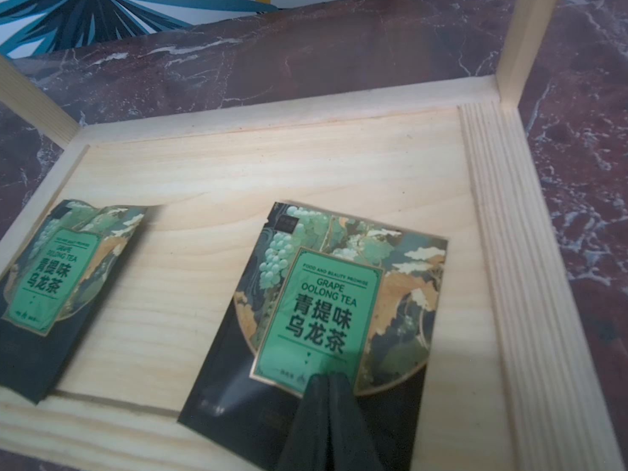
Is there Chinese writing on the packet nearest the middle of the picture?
Yes, there are Chinese characters on its green label.
Depth of the green tea bag seen at (335, 309) from the viewer in mm? Just the number.
110
Distance of the surface at (464, 57) from the lens in mm? Just the number.
194
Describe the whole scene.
Two dark sachets with green labels lie on a pale wooden surface that has a raised border and upright posts at its far corners. Around it is a dark reddish, marbled surface with light veins. A dark pointed gripper tip reaches in from the bottom edge, and part of a blue and white leafy pattern shows at the top left.
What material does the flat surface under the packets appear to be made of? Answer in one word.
Wood
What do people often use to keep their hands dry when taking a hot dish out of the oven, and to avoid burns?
Oven gloves
Let me know the depth of the surface at (73, 127). In mm, please. Just the number.
224
How far away does the surface at (114, 231) sit from the point where this was shot in mm? Just the number.
164
